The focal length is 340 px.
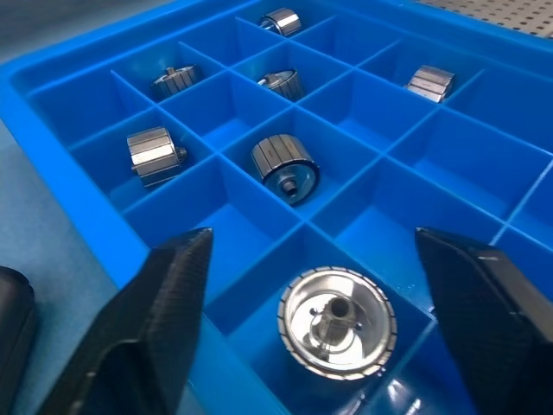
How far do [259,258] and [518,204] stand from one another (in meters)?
0.106

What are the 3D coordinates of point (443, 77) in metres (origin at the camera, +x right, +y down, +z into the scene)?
(0.098, -0.077, 0.196)

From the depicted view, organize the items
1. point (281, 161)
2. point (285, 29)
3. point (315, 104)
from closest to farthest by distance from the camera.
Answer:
point (281, 161) < point (315, 104) < point (285, 29)

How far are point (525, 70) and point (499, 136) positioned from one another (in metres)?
0.049

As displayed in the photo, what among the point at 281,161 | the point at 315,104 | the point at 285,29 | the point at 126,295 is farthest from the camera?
the point at 285,29

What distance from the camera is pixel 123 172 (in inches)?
7.41

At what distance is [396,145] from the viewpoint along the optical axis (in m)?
0.162

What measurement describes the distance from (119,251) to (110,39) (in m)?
0.154

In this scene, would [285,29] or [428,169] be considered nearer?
[428,169]

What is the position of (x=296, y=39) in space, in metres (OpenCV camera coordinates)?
(0.014, -0.115, 0.227)

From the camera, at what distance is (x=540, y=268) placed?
0.128 meters

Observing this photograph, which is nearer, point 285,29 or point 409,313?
point 409,313

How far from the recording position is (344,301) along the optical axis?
10.7cm

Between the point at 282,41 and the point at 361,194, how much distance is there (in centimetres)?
12.5

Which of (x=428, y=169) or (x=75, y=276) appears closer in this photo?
(x=75, y=276)

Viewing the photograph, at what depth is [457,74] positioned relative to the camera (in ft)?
0.671

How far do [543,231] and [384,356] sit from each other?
0.123m

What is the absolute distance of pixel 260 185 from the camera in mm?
147

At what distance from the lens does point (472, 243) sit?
8.0 centimetres

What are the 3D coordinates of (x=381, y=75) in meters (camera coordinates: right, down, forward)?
(0.068, -0.086, 0.217)

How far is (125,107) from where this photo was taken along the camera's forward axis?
21.6cm

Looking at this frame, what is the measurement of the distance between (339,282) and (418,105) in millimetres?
121

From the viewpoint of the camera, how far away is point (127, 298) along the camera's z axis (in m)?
0.066
